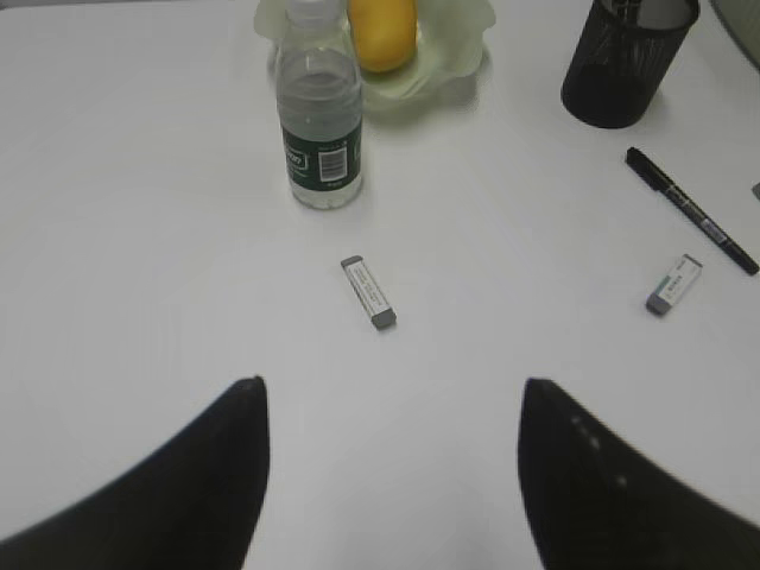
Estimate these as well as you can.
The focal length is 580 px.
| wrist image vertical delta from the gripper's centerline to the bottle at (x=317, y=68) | up 5.5 cm |
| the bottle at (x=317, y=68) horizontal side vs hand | left |
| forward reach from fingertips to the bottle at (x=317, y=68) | 29.0 cm |
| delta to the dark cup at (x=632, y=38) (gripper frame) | right 18.8 cm, up 7.2 cm, forward 38.4 cm |
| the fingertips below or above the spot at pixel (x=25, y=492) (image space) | above |
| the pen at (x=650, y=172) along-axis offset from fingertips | 38.1 cm |
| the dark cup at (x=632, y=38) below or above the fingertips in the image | above |
